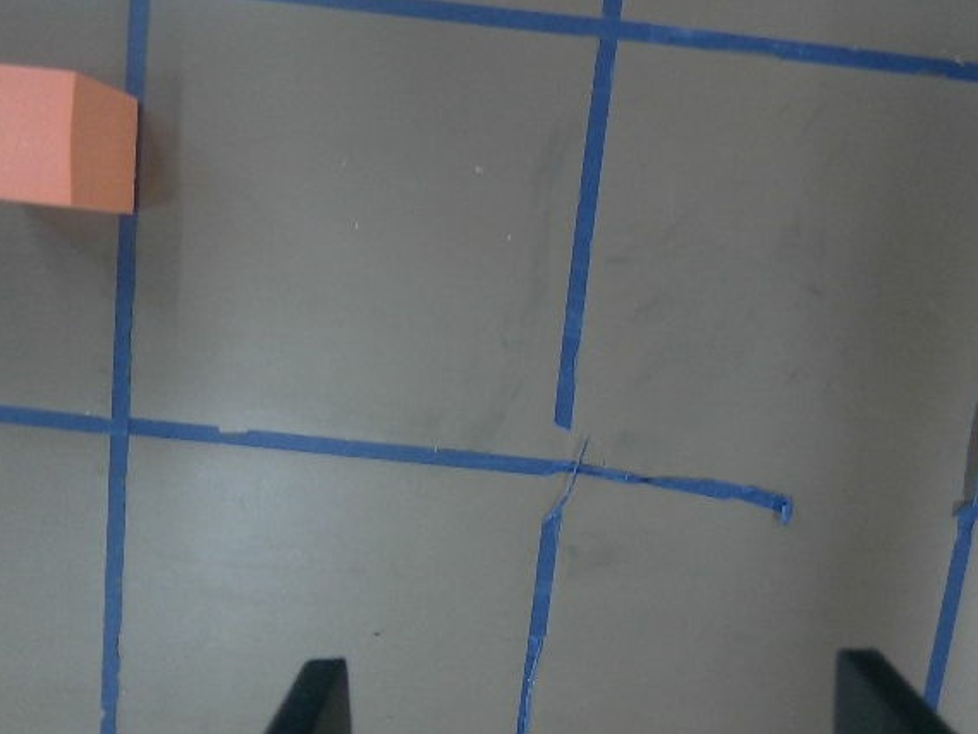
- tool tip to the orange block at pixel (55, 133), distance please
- ~34.8 cm
